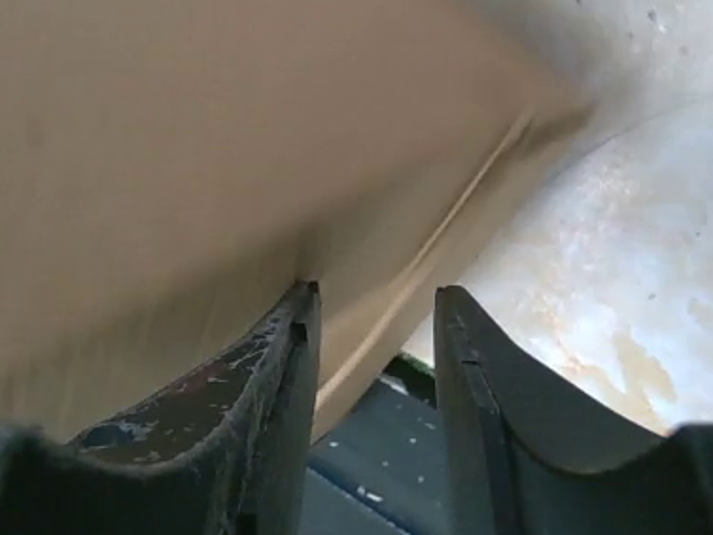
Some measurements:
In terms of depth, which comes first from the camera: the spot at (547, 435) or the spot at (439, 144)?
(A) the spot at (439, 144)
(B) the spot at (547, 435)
B
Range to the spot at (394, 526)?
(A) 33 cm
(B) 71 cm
A
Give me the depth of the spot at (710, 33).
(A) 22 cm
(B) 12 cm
A
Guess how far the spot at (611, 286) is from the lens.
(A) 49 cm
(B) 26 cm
B
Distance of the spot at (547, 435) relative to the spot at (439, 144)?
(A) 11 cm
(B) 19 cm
B
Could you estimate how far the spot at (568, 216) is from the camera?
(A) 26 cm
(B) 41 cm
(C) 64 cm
A
